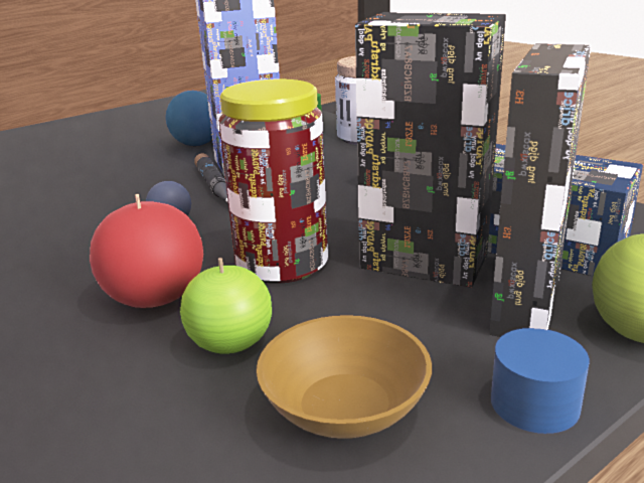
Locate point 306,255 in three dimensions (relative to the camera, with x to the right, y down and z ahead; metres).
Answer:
(-0.012, 0.011, 0.510)

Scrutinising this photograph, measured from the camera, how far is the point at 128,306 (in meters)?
0.498

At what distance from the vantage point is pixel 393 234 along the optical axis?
50.9 cm

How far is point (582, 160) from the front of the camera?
20.95 inches

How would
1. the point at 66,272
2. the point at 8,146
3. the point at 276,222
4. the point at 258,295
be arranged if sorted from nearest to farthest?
1. the point at 258,295
2. the point at 276,222
3. the point at 66,272
4. the point at 8,146

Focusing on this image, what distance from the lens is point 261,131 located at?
0.458 m

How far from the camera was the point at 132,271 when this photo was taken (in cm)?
45.2

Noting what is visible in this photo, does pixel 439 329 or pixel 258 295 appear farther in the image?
pixel 439 329

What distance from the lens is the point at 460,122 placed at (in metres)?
0.449

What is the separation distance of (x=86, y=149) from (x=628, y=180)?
66.1 cm

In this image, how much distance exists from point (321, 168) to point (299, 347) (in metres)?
0.154

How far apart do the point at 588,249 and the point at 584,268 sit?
0.017 metres

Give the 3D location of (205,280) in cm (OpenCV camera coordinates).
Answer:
(-7.5, 2.5, 41.9)

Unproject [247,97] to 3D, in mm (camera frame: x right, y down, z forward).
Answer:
(-54, -103, 465)

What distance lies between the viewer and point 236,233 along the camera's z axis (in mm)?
512

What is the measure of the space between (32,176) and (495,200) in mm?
544

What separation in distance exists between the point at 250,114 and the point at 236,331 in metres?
0.154

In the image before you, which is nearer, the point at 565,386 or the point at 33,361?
the point at 565,386

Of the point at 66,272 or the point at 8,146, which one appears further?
the point at 8,146

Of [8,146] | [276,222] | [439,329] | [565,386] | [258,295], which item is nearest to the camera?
[565,386]

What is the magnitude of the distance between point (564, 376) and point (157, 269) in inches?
10.71

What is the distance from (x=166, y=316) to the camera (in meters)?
0.483

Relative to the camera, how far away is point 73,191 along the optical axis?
722mm
